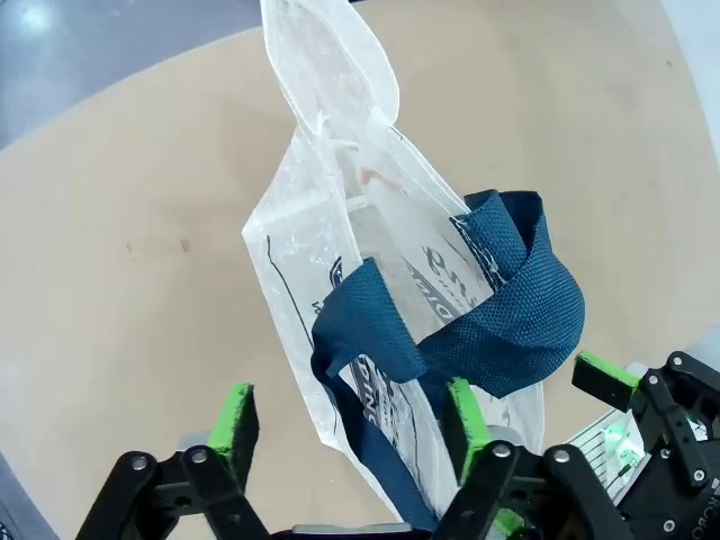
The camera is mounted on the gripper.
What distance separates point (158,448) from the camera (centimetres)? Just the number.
38.1
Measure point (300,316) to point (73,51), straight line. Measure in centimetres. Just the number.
148.0
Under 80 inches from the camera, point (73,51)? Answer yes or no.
Yes
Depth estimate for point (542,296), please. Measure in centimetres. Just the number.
13.0
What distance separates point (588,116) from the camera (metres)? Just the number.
0.425
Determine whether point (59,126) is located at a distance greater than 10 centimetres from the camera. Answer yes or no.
Yes
